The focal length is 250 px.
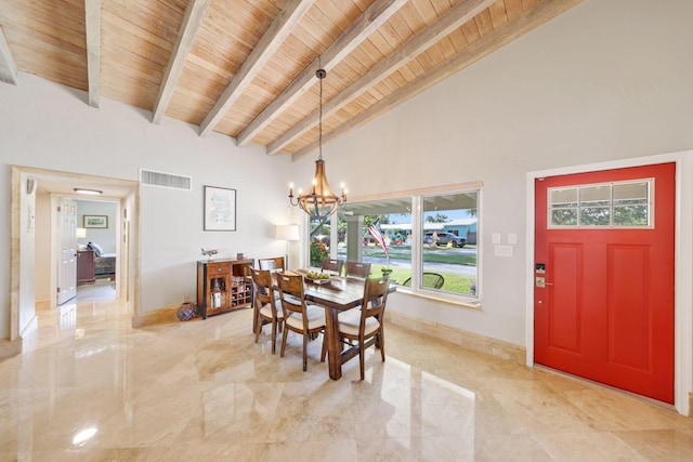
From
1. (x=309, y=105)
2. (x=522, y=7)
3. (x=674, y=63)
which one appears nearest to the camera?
(x=674, y=63)

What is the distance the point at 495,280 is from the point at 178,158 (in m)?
4.83

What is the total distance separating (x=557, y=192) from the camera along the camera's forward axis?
101 inches

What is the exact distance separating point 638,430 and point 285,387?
268 cm

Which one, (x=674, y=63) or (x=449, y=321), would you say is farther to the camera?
(x=449, y=321)

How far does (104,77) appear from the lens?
3010 millimetres

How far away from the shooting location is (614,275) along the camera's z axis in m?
2.29

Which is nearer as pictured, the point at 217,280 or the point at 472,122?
the point at 472,122

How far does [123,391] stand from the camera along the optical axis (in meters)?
2.19

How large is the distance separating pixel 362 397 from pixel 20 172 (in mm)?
4453

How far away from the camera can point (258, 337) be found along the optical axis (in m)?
3.29

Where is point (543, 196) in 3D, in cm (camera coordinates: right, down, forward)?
(205, -36, 263)

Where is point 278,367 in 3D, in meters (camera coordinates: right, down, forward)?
(-0.69, 1.40, 2.59)

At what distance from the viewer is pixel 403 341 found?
3246 mm

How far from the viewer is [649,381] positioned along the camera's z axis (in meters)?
2.14

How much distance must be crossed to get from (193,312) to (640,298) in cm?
526

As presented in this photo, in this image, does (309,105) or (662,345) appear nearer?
(662,345)

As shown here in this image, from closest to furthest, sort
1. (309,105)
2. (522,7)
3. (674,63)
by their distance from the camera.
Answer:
(674,63)
(522,7)
(309,105)

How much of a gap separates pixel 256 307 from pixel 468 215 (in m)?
3.02

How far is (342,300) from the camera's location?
239cm

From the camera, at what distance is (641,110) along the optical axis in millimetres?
2133

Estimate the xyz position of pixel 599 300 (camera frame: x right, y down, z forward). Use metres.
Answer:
(2.37, 0.65, 2.37)

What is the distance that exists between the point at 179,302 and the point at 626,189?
18.5 ft
